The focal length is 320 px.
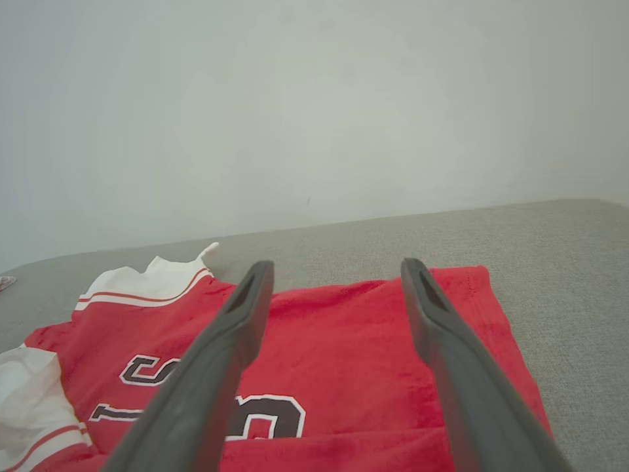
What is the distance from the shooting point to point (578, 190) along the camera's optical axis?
0.550 metres

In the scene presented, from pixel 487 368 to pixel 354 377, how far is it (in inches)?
6.48

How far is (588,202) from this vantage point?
421 millimetres

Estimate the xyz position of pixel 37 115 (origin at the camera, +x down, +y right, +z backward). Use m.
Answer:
(-0.238, -0.546, -0.696)

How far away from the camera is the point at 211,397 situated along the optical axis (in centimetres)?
6.6

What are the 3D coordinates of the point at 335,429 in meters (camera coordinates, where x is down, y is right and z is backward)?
(0.116, 0.013, -0.185)

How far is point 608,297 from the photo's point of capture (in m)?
0.230

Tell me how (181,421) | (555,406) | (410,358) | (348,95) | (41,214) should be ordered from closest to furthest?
(181,421) < (555,406) < (410,358) < (348,95) < (41,214)

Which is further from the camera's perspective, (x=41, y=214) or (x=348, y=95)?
(x=41, y=214)

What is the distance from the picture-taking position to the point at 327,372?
22.2 cm

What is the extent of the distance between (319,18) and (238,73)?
0.163 meters

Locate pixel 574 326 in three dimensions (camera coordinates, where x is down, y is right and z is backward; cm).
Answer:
(6.6, 19.2, -21.1)

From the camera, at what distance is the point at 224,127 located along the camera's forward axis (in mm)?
633

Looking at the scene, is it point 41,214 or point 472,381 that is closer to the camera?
point 472,381

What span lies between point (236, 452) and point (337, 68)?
22.08 inches

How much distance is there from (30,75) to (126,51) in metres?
0.216

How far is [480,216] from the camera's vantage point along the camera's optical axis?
41.7 centimetres

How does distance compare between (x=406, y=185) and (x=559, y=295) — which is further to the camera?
(x=406, y=185)

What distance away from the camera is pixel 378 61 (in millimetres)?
544

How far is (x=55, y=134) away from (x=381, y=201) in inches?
26.28

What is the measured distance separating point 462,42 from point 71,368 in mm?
650

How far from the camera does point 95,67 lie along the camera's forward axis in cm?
63.8

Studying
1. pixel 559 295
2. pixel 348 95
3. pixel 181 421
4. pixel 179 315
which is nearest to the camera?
pixel 181 421
